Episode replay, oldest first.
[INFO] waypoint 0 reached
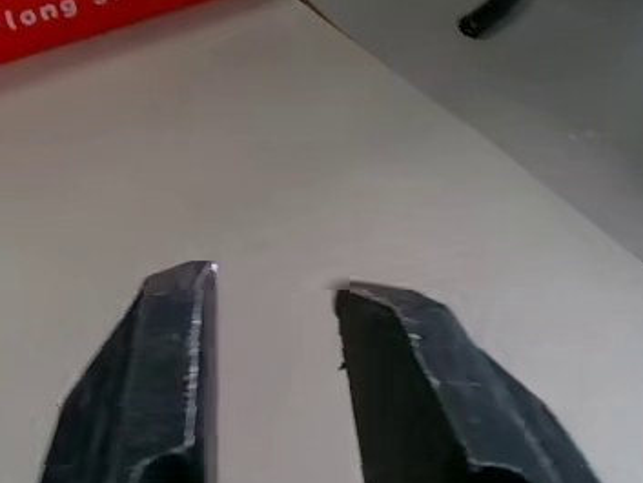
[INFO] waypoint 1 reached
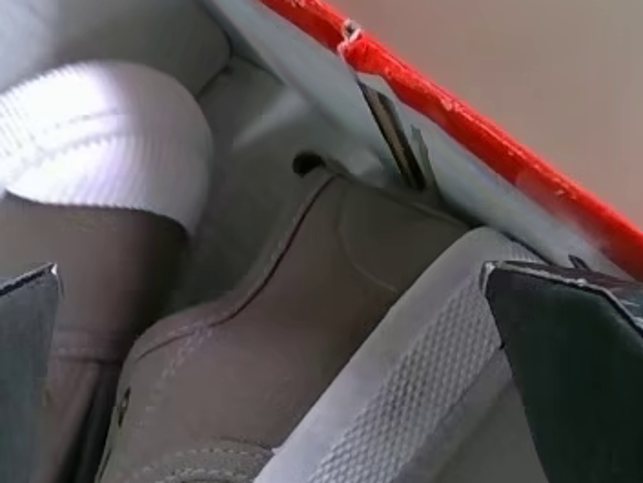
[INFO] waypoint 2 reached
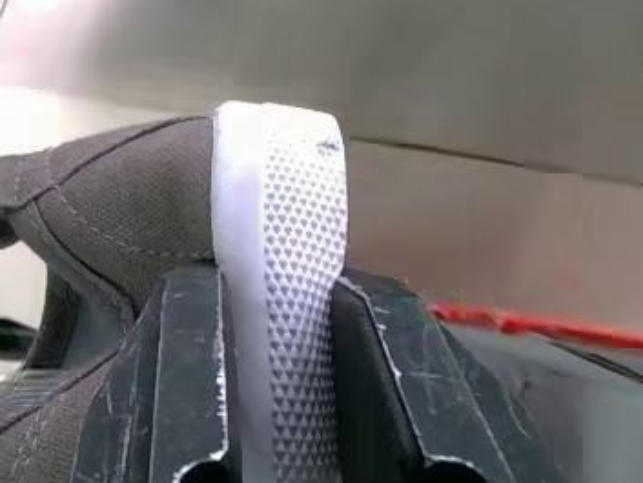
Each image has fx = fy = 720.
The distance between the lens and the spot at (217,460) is 2.3 inches.
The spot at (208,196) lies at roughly 4.3 inches from the camera.
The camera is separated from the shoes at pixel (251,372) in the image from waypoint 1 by 4.8 inches.
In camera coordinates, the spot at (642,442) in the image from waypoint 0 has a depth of 8.2 inches.
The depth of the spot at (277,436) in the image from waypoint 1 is 4.5 inches.
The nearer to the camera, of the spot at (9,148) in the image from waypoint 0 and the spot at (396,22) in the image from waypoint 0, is the spot at (9,148) in the image from waypoint 0.
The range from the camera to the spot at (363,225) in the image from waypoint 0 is 9.9 inches.
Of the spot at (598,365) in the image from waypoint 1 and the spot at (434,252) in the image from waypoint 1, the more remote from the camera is the spot at (434,252) in the image from waypoint 1.
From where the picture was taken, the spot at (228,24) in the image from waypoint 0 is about 12.5 inches away.
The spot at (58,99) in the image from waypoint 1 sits 5.3 inches from the camera.
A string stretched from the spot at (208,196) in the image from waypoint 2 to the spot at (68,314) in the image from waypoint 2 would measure 2.9 inches.
